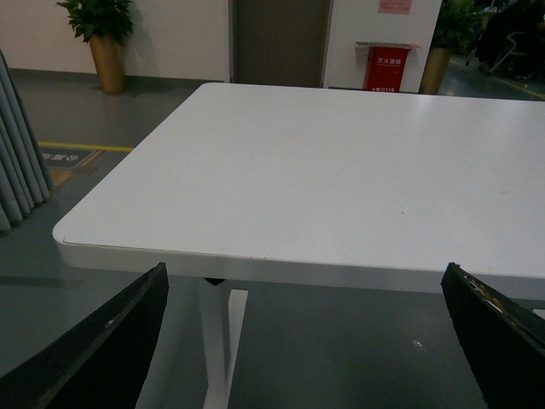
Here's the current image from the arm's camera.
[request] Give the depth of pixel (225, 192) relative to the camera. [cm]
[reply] The camera sees pixel (225, 192) at a depth of 35.5 cm.
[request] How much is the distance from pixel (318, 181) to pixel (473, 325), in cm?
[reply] Pixel (318, 181) and pixel (473, 325) sit about 30.1 cm from each other.
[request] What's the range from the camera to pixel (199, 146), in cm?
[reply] Pixel (199, 146) lies at roughly 46.4 cm from the camera.
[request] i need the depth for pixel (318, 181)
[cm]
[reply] From the viewpoint of this photo, pixel (318, 181) is 38.1 cm away.
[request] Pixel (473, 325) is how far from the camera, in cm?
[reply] The range from the camera to pixel (473, 325) is 8.6 cm.
